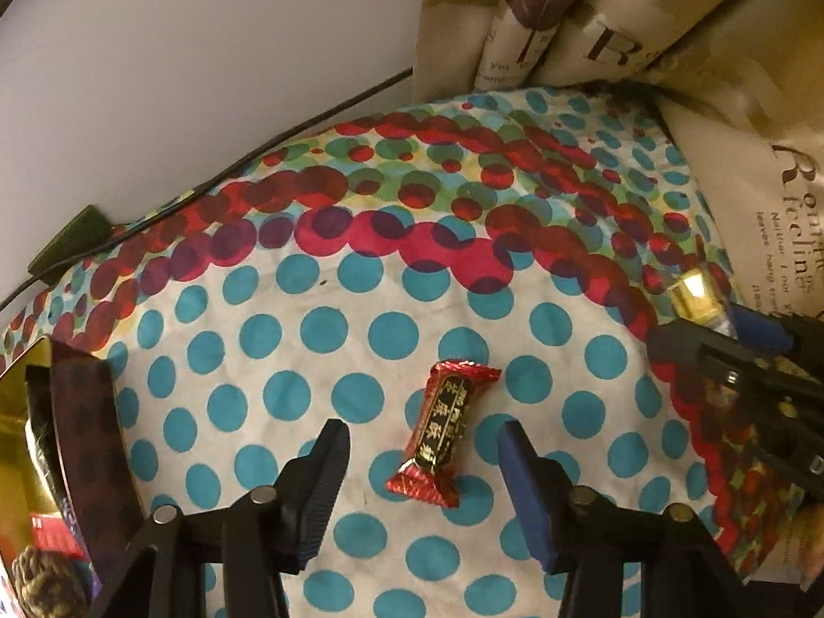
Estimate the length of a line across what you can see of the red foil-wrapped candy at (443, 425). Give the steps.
Actual size ≈ 6.4 cm
Edges: (419, 500), (466, 360)
Size in the image = √((466 − 419)² + (500 − 360)²) = 148 px
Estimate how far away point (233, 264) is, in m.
0.177
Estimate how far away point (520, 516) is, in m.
0.088
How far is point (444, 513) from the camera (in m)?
0.143
